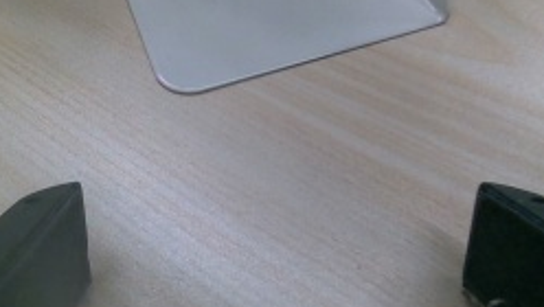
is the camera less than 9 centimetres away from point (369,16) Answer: Nope
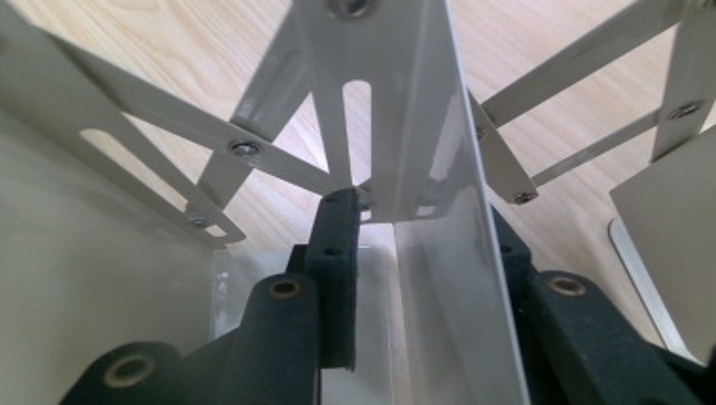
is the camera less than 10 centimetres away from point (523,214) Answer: Nope
